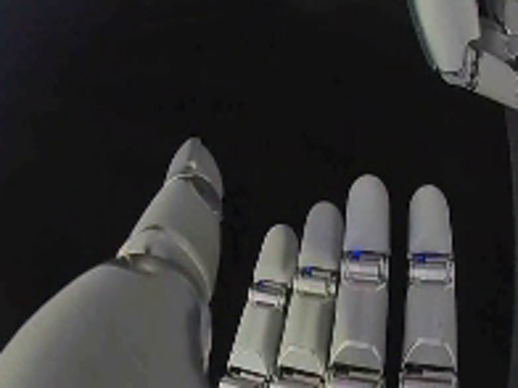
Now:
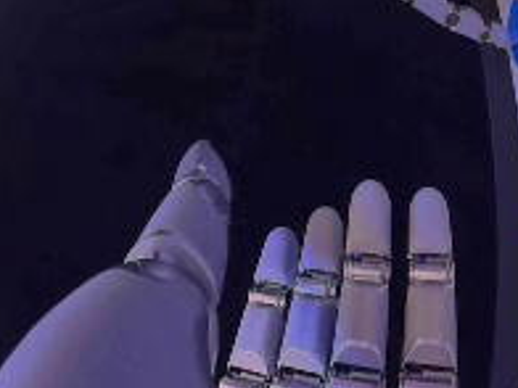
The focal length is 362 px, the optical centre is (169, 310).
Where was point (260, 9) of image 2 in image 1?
[278, 27]
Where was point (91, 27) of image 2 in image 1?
[110, 41]
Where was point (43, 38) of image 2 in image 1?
[63, 50]
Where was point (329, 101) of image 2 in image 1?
[344, 122]
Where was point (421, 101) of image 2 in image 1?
[436, 123]
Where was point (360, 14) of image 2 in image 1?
[377, 34]
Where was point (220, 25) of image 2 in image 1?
[238, 42]
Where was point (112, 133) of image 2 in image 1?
[130, 147]
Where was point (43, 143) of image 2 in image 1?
[62, 155]
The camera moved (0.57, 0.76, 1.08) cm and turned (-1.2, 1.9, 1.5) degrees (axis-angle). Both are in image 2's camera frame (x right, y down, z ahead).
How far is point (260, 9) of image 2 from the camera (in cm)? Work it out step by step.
Same point in image 1: (278, 27)
Lens distortion: too large to triangulate
Depth ≈ 69.9 cm
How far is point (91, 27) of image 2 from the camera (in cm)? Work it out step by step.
Same point in image 1: (110, 41)
Lens distortion: too large to triangulate
Depth ≈ 83.1 cm
